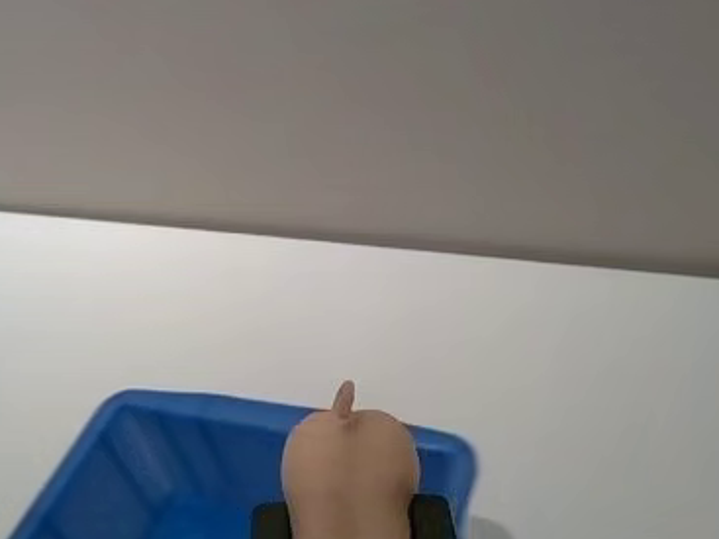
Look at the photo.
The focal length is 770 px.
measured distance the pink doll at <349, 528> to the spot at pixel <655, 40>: 322 millimetres
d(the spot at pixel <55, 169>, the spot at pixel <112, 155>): 68 millimetres
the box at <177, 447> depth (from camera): 358 millimetres
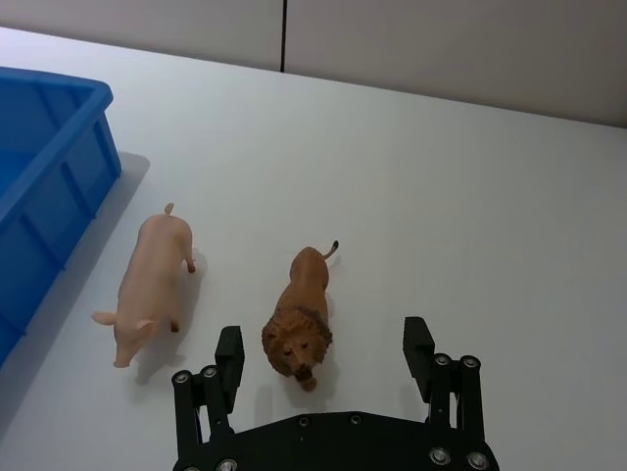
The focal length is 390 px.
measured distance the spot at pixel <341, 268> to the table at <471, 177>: 174 millimetres
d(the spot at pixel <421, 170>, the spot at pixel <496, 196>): 71 millimetres
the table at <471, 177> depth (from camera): 364 millimetres
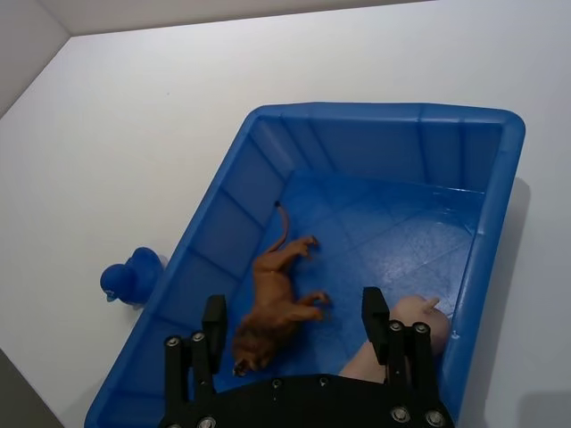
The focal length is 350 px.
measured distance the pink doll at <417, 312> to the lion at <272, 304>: 91 millimetres
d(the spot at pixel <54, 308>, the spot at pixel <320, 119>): 339 millimetres
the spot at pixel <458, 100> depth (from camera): 281 millimetres
